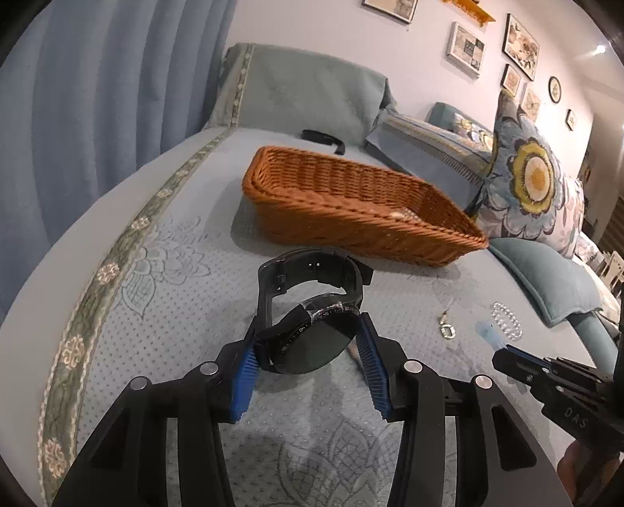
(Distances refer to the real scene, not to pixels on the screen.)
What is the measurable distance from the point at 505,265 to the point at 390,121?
840 mm

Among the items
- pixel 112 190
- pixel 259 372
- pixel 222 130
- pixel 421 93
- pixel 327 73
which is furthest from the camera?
pixel 421 93

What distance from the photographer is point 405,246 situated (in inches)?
9.76

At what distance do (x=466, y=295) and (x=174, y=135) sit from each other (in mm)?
878

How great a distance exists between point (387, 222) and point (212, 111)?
1076 mm

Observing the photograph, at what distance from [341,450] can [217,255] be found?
18.8 cm

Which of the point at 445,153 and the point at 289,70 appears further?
the point at 289,70

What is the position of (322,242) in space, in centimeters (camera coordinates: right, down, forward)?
(1.1, -1.1, 24.4)

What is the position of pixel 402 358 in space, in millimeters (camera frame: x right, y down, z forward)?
(34, 39, 81)

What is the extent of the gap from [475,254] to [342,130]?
2.917 feet

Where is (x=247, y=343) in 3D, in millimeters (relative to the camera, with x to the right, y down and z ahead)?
(-27, 37, 94)

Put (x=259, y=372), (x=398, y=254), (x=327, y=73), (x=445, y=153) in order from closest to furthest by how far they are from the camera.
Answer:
(x=259, y=372) → (x=398, y=254) → (x=445, y=153) → (x=327, y=73)

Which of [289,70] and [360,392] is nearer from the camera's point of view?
[360,392]

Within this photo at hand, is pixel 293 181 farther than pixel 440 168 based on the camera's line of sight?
No

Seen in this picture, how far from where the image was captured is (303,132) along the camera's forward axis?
95.7 cm

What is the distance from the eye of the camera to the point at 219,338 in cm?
14.9

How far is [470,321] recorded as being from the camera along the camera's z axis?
215 mm

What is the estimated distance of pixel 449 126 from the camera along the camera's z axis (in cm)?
111.3

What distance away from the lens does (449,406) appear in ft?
0.195

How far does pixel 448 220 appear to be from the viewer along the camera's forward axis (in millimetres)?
318

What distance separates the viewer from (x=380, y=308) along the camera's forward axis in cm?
20.6

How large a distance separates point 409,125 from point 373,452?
3.380ft

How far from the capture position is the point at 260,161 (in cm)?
26.4
